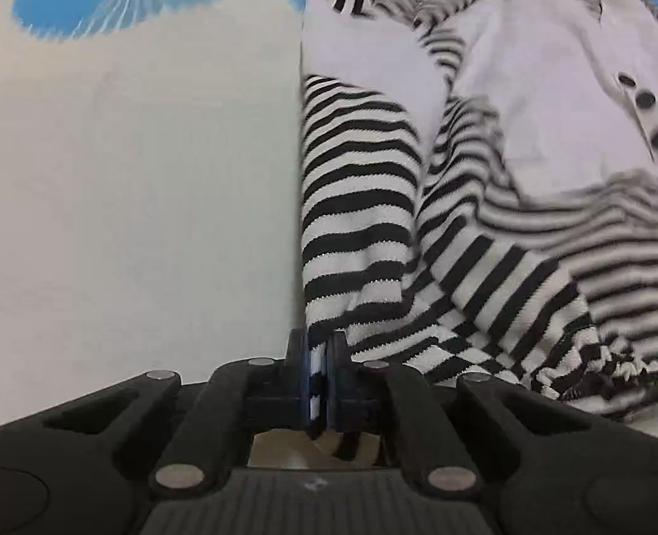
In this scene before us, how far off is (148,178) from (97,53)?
0.15m

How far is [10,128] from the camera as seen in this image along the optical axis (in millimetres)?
273

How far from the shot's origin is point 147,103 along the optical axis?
0.972 ft

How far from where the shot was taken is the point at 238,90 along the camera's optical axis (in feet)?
1.02

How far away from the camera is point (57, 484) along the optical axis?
53mm

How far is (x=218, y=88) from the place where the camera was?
309 millimetres

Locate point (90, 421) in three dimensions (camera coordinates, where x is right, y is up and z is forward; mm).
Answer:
(-45, -30, 77)

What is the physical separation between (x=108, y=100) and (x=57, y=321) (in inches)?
6.66

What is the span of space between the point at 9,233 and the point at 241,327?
16.0 centimetres

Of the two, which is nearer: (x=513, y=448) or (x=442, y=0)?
(x=513, y=448)

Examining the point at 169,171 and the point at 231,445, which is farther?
the point at 169,171

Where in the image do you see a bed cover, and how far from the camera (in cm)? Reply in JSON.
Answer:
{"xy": [51, 186], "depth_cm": 25.6}

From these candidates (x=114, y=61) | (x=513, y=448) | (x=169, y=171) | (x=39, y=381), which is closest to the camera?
(x=513, y=448)

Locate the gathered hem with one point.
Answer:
(606, 363)

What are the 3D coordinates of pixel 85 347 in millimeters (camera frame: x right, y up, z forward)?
(-126, -44, 216)

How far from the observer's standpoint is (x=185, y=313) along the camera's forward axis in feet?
0.76

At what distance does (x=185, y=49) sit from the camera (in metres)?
0.33

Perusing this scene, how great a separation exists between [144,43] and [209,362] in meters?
0.27

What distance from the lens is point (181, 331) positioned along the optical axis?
22.8 centimetres
